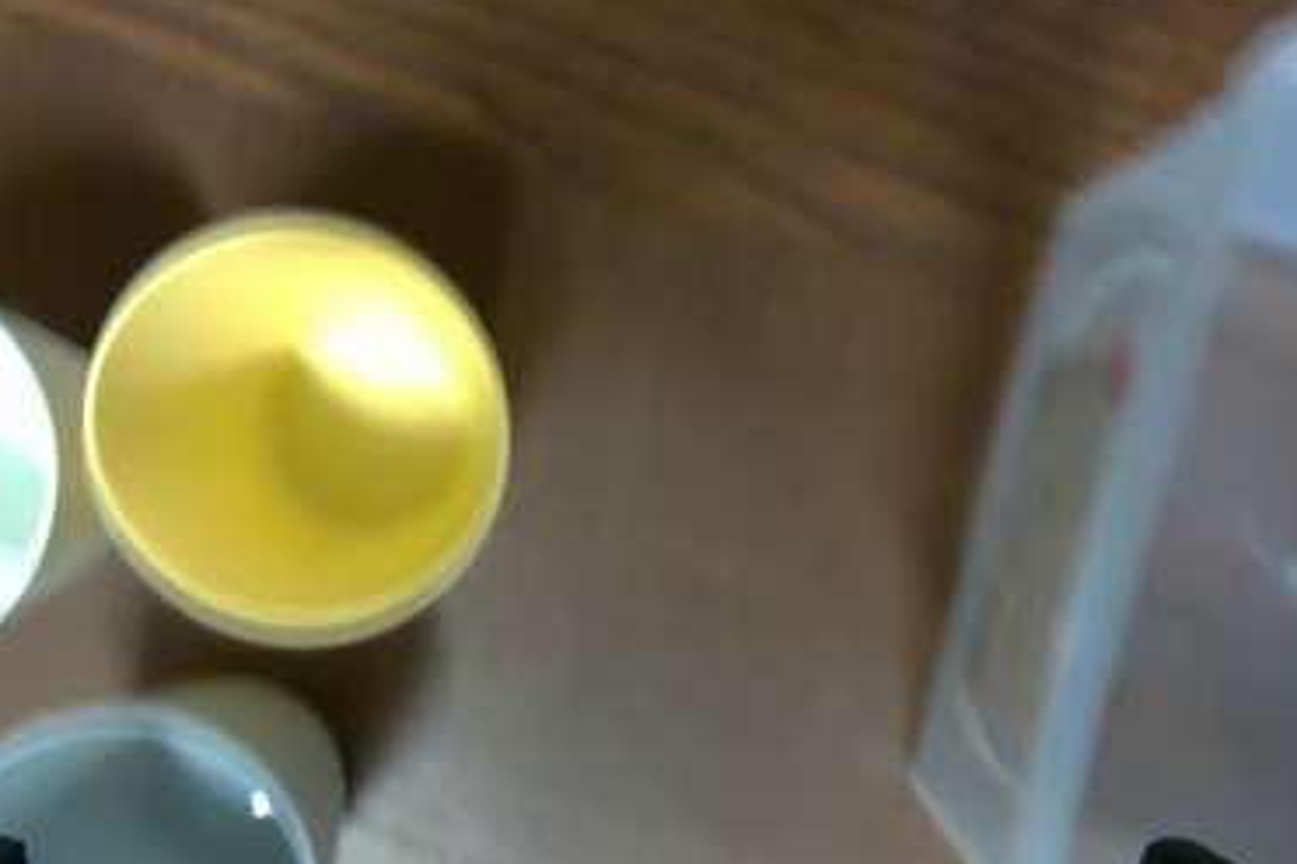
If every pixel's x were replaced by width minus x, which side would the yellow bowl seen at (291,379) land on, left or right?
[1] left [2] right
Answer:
2
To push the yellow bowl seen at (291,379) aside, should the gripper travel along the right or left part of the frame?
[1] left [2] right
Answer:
1
